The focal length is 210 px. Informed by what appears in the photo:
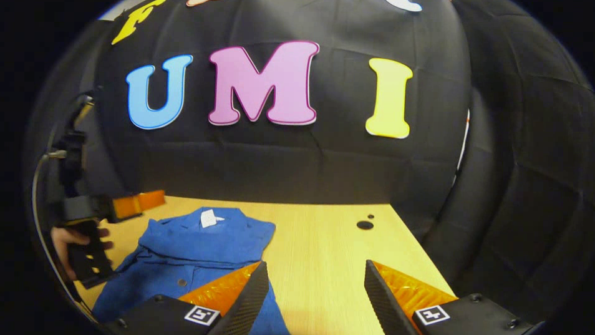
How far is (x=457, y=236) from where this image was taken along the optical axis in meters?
0.591

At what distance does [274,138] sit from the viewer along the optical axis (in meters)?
0.641

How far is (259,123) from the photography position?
62.1cm

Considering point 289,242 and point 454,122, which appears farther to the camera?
point 454,122

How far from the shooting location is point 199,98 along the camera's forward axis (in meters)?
0.591

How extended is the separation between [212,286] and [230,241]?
16.86 inches

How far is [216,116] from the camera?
614mm

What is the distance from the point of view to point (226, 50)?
20.78 inches

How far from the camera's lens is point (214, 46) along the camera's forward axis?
0.522 meters

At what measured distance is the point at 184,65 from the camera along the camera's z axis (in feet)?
1.771

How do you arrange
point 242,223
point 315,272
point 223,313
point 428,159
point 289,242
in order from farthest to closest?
1. point 428,159
2. point 242,223
3. point 289,242
4. point 315,272
5. point 223,313

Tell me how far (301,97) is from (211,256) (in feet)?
1.849

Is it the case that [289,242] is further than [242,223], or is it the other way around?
[242,223]

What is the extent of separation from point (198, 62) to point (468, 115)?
3.534ft

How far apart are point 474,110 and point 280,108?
781 mm

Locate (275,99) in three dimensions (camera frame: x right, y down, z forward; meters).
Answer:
(-0.072, -0.242, 0.588)

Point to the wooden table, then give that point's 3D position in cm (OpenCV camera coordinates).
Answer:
(326, 264), at (6.5, 25.9, 41.6)

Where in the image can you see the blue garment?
(198, 251)

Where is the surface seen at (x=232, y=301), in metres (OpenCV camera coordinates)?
(-0.038, 0.081, 0.081)
